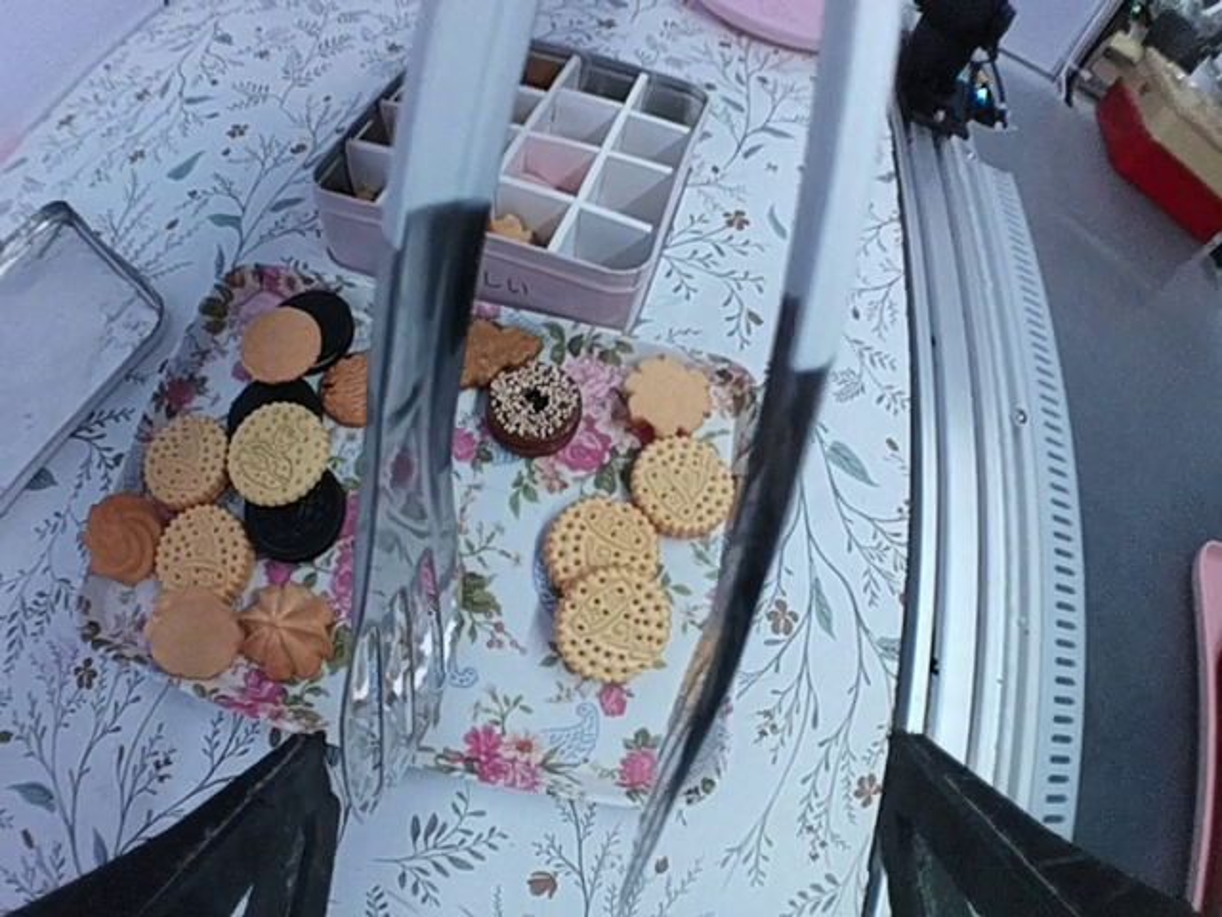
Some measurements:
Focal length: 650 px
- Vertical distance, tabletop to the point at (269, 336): 0.02 meters.
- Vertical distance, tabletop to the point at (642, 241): 0.05 meters.
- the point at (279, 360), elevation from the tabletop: 0.02 meters.
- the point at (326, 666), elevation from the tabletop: 0.00 meters.
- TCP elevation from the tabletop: 0.17 meters.
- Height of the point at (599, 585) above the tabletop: 0.03 meters.
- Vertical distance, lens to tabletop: 0.28 meters.
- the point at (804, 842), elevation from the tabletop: 0.00 meters.
